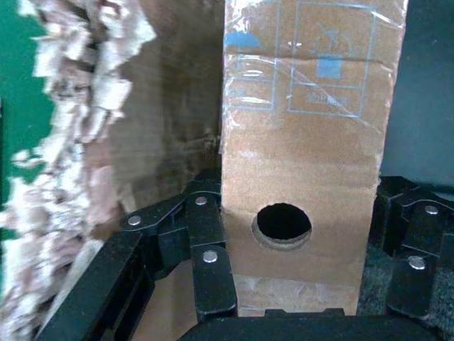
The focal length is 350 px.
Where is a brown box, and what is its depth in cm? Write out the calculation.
Location: (316, 4)
Edge pixels: (223, 129), (383, 135)
Size in the image = √((383 - 223)² + (135 - 129)²) = 160 px
Actual size ≈ 5.2 cm
Distance from the camera = focal length · actual size / size in the image = 350 · 5.2 / 160 = 11.4 cm
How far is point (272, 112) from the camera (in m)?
0.11
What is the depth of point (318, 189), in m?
0.12
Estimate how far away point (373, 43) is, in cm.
10.6
